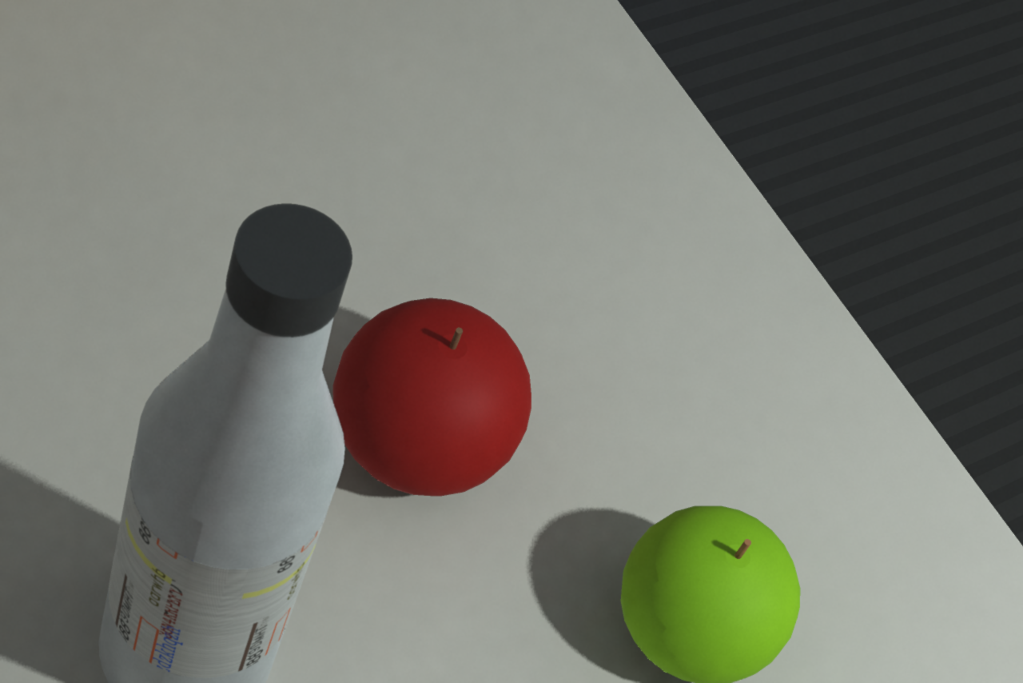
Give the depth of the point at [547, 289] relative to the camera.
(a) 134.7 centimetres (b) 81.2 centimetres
(b)
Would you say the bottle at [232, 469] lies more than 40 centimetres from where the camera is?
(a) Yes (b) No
(a)
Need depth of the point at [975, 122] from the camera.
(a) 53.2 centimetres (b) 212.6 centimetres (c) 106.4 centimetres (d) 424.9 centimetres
(b)
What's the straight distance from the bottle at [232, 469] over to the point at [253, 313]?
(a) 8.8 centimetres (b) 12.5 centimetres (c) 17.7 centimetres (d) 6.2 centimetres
(d)
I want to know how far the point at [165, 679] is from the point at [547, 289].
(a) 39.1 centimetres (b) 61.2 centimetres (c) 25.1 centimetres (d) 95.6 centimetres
(c)
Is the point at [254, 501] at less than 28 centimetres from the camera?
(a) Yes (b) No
(b)
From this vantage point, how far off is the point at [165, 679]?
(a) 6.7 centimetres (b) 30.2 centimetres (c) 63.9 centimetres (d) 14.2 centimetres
(c)
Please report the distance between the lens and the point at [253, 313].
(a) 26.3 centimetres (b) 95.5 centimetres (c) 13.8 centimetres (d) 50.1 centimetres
(d)
